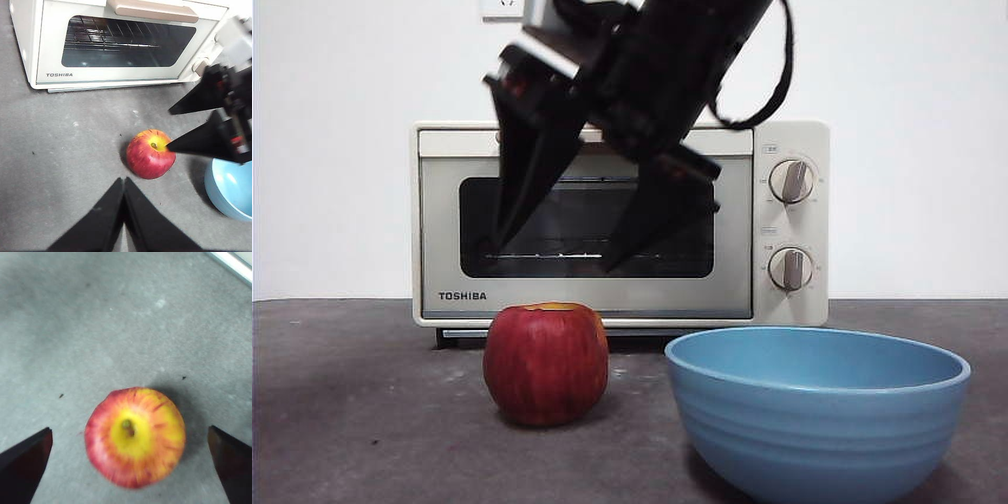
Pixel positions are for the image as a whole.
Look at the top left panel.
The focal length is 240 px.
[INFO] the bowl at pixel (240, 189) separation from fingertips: 371 mm
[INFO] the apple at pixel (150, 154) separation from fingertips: 217 mm
